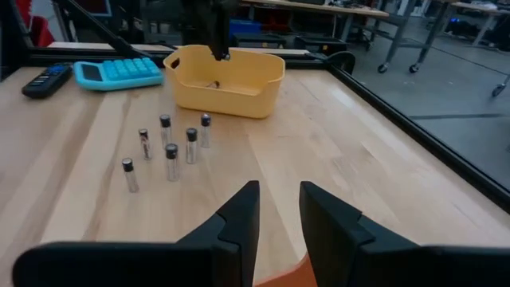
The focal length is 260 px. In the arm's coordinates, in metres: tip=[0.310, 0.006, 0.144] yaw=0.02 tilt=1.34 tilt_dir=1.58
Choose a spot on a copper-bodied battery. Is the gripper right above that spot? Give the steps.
Copper-bodied battery: at (128, 167)
Going straight down, the gripper lands: below the image
Offset right in the image: about -0.142 m
Offset up in the image: about 0.132 m
Image right, in the arm's axes = (cos(yaw), sin(yaw)) = (cos(0.02), sin(0.02)) = (1.000, 0.020)
Image up, in the arm's axes = (-sin(yaw), cos(yaw)) = (-0.020, 1.000)
Move = offset right * image right + offset up * image up = -0.142 * (1.000, 0.020) + 0.132 * (-0.020, 1.000) = (-0.145, 0.129) m
Target = tip + move = (0.310, 0.006) + (-0.145, 0.129) = (0.165, 0.135) m
Distance to move = sqrt((-0.145)^2 + 0.129^2) = 0.194 m
Lined up (within 0.02 m)? 0.194 >= 0.02, so no
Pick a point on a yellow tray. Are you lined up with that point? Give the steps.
Yellow tray: at (249, 76)
Going straight down, the gripper lands: below the image
Offset right in the image: about -0.024 m
Offset up in the image: about 0.435 m
Image right, in the arm's axes = (cos(yaw), sin(yaw)) = (cos(0.02), sin(0.02)) = (1.000, 0.020)
Image up, in the arm's axes = (-sin(yaw), cos(yaw)) = (-0.020, 1.000)
Move = offset right * image right + offset up * image up = -0.024 * (1.000, 0.020) + 0.435 * (-0.020, 1.000) = (-0.033, 0.435) m
Target = tip + move = (0.310, 0.006) + (-0.033, 0.435) = (0.277, 0.441) m
Distance to move = sqrt((-0.033)^2 + 0.435^2) = 0.436 m
Lined up (within 0.02 m)? 0.436 >= 0.02, so no
